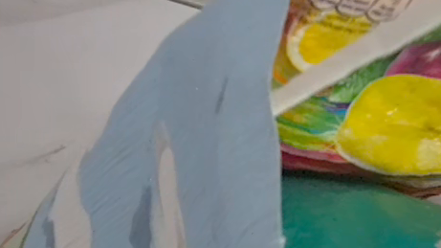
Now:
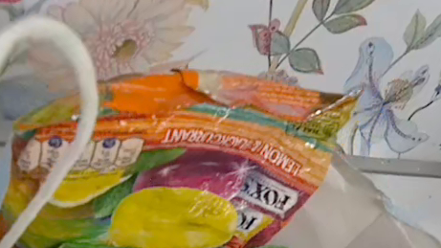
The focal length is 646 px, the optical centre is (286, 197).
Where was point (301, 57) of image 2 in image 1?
out of view
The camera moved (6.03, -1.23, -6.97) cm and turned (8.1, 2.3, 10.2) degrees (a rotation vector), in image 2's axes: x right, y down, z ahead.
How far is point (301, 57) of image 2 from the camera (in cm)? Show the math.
Match in image 1: out of view, so can't triangulate
Estimated depth ≈ 66.5 cm
